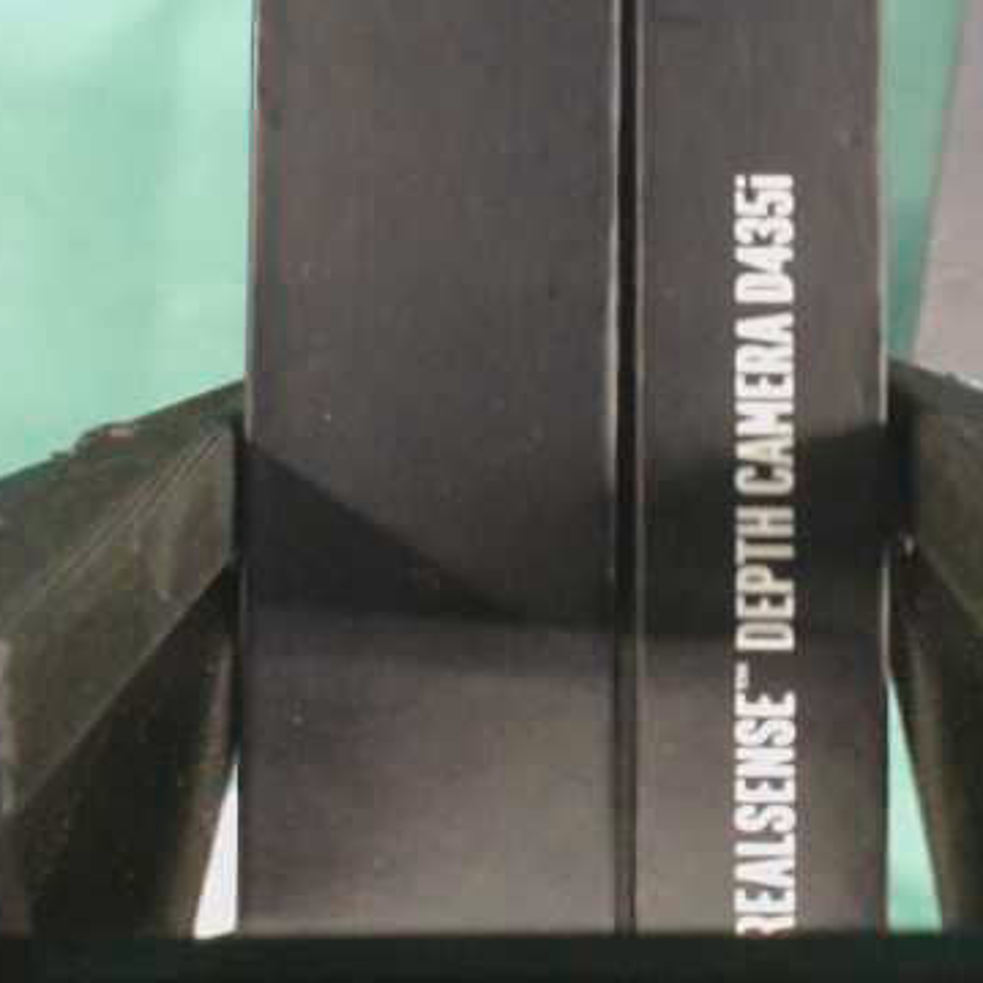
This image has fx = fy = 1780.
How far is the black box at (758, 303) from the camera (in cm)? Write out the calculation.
Real size ≈ 1.9 cm
Edges: (640, 303), (880, 303)
Size in the image = 880 - 640 = 240 px
Distance from the camera = focal length * real size / size in the image = 1780 * 1.9 / 240 = 14.1 cm
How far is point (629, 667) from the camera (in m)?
0.142
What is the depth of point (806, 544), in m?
0.141
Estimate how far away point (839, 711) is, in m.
0.142
